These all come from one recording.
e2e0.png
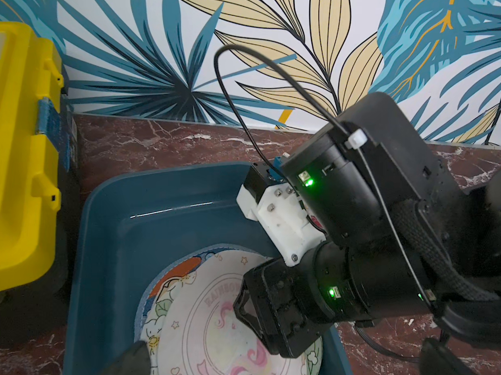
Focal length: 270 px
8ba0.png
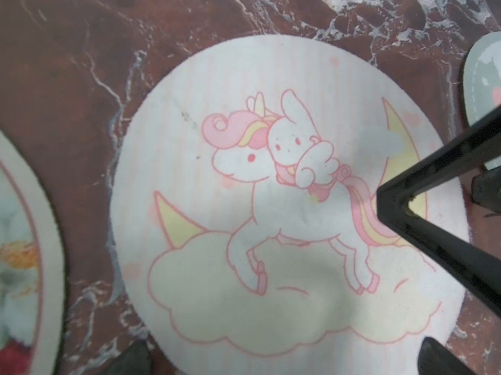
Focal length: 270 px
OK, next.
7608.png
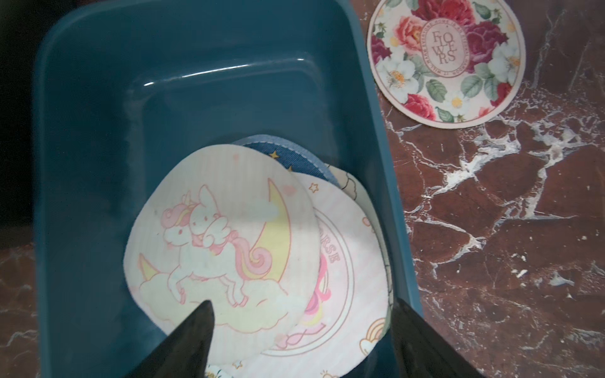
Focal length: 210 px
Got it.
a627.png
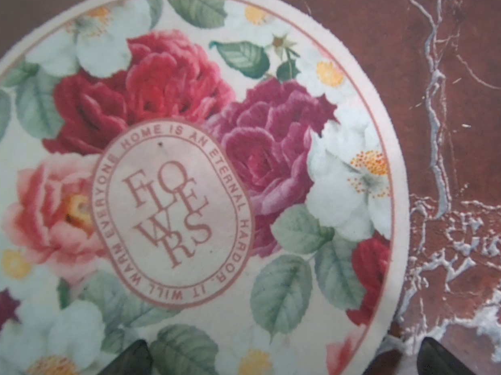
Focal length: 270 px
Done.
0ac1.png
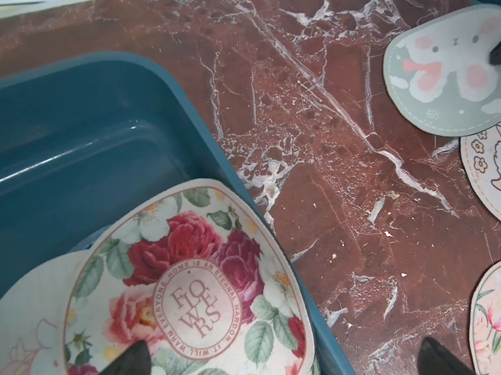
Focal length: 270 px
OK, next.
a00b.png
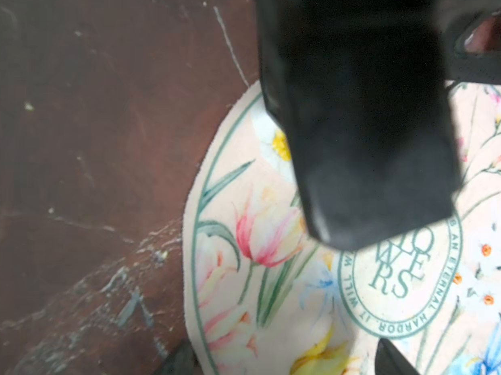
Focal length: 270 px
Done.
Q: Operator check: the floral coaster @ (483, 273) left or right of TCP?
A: From what I can see, right.
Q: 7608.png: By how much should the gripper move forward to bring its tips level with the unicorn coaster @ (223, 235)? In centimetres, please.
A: About 8.9 cm along the axis.
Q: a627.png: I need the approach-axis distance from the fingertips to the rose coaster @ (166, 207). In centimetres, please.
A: The rose coaster @ (166, 207) is 2.9 cm ahead.
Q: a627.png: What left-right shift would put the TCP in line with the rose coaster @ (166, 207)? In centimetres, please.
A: My estimate is 4.5 cm left.
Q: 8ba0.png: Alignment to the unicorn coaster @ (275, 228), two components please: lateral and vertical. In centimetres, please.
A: Shift it 0.4 cm left and 1.9 cm up.
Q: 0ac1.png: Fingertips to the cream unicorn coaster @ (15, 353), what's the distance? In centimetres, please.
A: Around 19.2 cm to the cream unicorn coaster @ (15, 353).
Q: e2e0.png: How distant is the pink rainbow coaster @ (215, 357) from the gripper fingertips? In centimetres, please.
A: The gap is 24.8 cm.
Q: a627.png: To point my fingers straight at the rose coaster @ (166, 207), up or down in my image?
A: Should be up.
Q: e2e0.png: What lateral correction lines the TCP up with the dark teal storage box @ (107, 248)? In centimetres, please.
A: I'd say 23.0 cm left.
